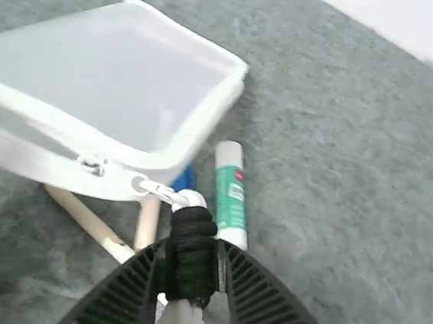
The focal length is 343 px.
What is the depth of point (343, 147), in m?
0.279
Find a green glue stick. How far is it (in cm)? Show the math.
Position in the image: (231, 194)
Opposite edges: (216, 196), (244, 194)
Span in pixels = sqrt((244 - 216)^2 + (196 - 194)^2) = 28 px
Real span ≈ 2.0 cm
Distance = focal length * real span / span in pixels = 343 * 2.0 / 28 = 24.5 cm
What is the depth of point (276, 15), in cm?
34.3
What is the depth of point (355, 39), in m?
0.343
